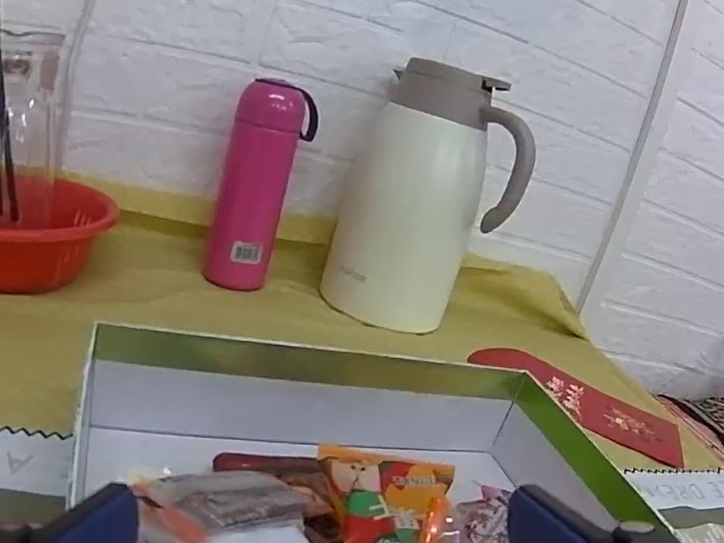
[request] Suppose the image is rotated so its left edge becomes the top edge. Would the cream jug be below or above the pink flask? Return JSON.
[reply] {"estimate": "below"}
[request] After rotating the image 180 degrees, does the pink flask appear to the left of the cream jug? Return JSON.
[reply] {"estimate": "no"}
